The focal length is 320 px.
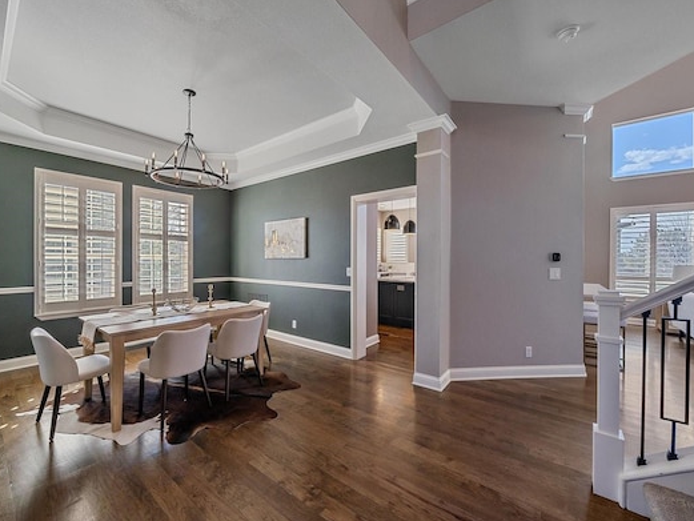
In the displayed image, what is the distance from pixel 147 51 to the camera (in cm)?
253

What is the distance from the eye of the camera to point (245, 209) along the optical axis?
5802 mm

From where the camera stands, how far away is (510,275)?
3.72 metres

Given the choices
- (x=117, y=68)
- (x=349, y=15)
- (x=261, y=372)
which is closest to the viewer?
(x=349, y=15)

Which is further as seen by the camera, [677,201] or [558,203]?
[677,201]

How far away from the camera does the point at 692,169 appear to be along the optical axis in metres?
6.18

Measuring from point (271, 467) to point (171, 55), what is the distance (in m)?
3.24

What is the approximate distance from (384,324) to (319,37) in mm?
5221

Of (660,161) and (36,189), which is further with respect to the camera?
(660,161)

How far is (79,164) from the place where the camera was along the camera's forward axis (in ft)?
13.5

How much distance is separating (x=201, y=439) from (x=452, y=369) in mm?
2600

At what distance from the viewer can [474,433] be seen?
2.57 m

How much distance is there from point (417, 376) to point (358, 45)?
3057 millimetres

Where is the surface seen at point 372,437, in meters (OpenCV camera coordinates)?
(0.18, 1.33, 2.47)

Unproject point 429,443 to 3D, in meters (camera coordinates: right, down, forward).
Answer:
(0.59, 1.33, 2.42)

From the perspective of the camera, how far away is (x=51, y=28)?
222cm

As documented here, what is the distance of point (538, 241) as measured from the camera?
3.72m

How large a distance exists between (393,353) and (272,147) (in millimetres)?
3511

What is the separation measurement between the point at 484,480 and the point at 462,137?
10.4 feet

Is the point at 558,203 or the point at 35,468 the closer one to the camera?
the point at 35,468

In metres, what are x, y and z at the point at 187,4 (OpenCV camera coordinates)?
(-1.05, -1.66, 2.02)

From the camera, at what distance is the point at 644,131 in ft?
21.9

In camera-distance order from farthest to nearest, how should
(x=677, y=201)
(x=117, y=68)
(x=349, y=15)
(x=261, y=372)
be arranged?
1. (x=677, y=201)
2. (x=261, y=372)
3. (x=117, y=68)
4. (x=349, y=15)
